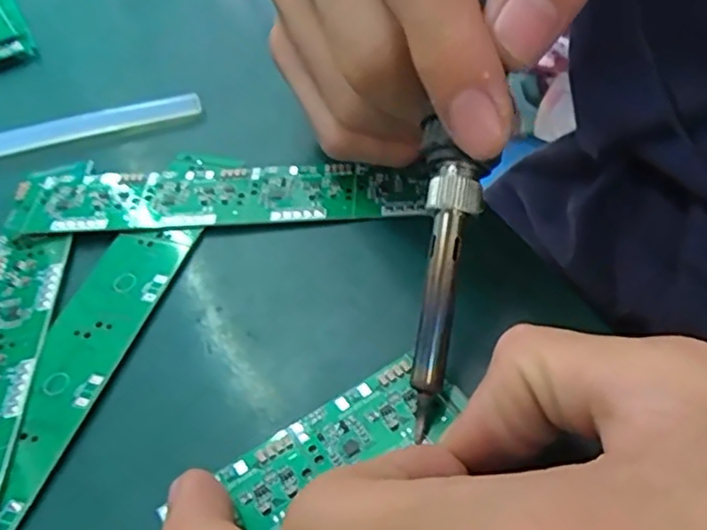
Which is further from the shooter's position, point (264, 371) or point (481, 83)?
point (264, 371)

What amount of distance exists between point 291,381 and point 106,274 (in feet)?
0.22

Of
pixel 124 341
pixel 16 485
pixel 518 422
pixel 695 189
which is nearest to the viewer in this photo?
pixel 518 422

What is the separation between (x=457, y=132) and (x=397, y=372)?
60 millimetres

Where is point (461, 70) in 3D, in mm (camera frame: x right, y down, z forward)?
(23, -42, 145)

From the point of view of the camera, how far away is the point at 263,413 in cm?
16.8

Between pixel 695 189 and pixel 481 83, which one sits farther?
pixel 695 189

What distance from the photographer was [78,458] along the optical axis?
166 mm

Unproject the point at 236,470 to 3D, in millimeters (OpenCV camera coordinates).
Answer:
(-27, 48, 158)

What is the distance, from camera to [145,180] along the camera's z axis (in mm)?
223

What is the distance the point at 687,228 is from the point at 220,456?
0.776 ft

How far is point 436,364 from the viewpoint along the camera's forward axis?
15.7cm

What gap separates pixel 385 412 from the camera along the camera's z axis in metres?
0.16

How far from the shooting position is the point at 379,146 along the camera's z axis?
202mm

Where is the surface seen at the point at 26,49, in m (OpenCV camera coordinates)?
(-0.136, -0.090, 0.293)

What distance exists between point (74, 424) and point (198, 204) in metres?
0.07

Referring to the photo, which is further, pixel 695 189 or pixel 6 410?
pixel 695 189

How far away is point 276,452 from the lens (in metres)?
0.16

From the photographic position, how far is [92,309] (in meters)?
0.19

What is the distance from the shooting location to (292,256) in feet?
0.66

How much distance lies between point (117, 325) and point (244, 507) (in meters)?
0.07

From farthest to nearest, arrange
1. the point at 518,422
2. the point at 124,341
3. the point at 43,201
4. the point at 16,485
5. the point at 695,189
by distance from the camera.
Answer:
the point at 695,189, the point at 43,201, the point at 124,341, the point at 16,485, the point at 518,422

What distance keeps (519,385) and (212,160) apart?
137 mm
